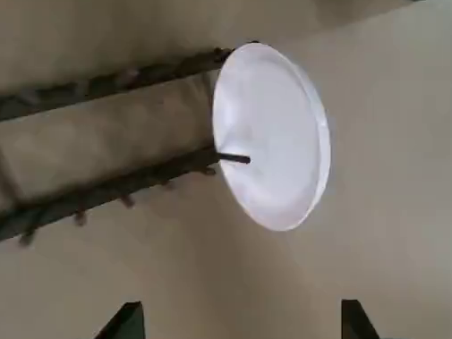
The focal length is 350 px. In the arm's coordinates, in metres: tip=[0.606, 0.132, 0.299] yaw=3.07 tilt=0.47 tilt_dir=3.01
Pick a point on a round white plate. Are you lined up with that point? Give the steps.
Round white plate: pixel (271, 135)
Where the gripper would land: (147, 197)
Offset right in the picture: about 0.104 m
Offset up in the picture: about 0.074 m
Picture right, in the arm's axes = (cos(yaw), sin(yaw)) = (cos(3.07), sin(3.07)) = (-0.997, 0.072)
Picture up, in the arm's axes = (-sin(yaw), cos(yaw)) = (-0.072, -0.997)
Move = offset right * picture right + offset up * picture up = 0.104 * (-0.997, 0.072) + 0.074 * (-0.072, -0.997) = (-0.109, -0.066) m
Goal = tip + move = (0.606, 0.132) + (-0.109, -0.066) = (0.497, 0.066) m
Distance to move = sqrt((-0.109)^2 + (-0.066)^2) = 0.127 m
Lined up (within 0.02 m)? 0.127 >= 0.02, so no
